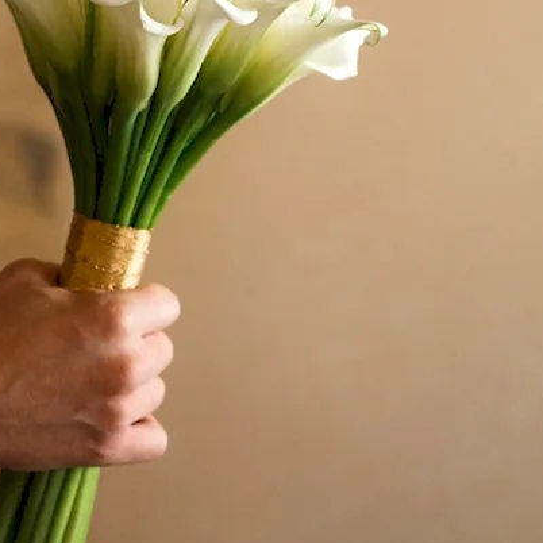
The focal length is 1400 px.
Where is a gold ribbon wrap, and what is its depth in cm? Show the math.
Position in the image: (103, 255)
Opposite edges: (61, 262), (149, 253)
Apparent span = sqrt((149 - 61)**2 + (262 - 253)**2) = 88 px
Actual span ~ 4.7 cm
Depth = focal length * actual span / apparent span = 1400 * 4.7 / 88 = 74.8 cm
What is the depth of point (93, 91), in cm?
71.9
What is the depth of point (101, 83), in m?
0.71
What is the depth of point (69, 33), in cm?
71.2
